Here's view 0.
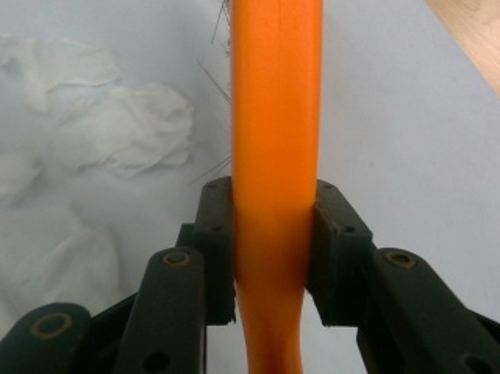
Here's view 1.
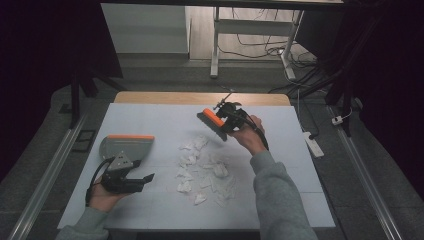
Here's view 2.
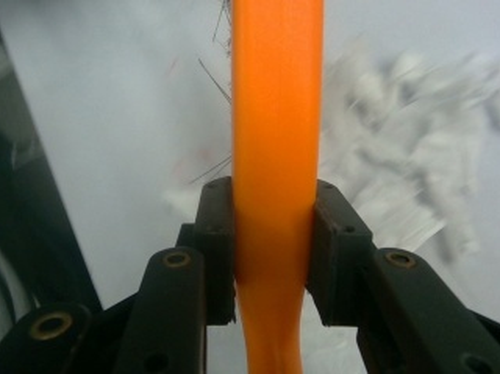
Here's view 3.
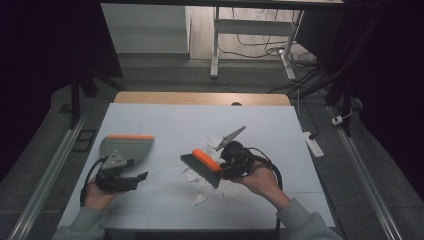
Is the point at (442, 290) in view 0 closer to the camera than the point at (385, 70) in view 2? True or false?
True.
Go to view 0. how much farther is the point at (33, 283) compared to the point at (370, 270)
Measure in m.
0.084
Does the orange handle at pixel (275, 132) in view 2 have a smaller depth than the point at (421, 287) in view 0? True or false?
False.
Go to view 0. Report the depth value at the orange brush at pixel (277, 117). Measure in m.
0.083
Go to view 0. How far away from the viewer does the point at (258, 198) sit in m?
0.087
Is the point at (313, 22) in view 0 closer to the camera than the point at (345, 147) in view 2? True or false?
True.
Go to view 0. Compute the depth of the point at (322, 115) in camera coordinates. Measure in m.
0.196
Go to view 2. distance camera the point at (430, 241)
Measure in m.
0.201
